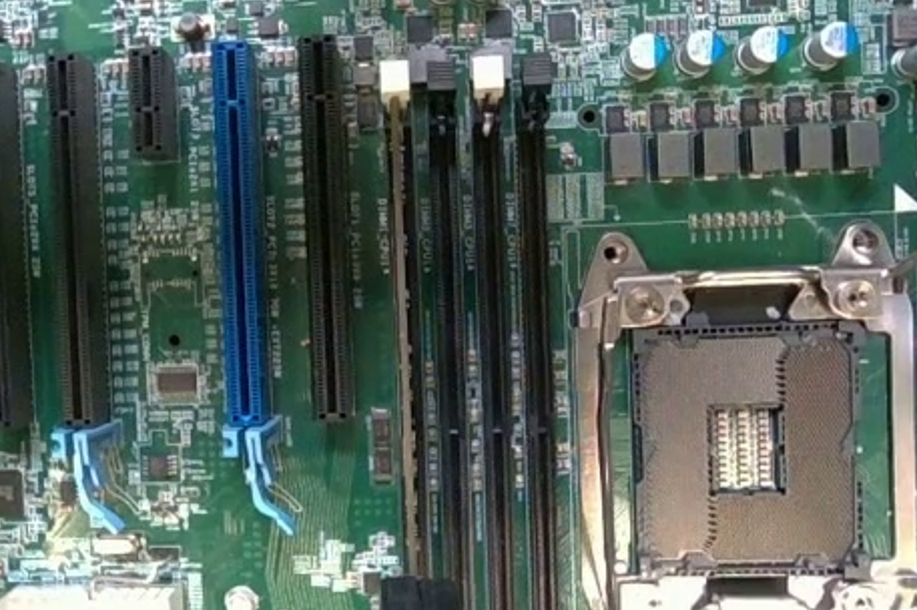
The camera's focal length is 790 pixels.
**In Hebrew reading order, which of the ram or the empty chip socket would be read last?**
the ram

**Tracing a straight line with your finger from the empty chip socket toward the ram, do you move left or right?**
left

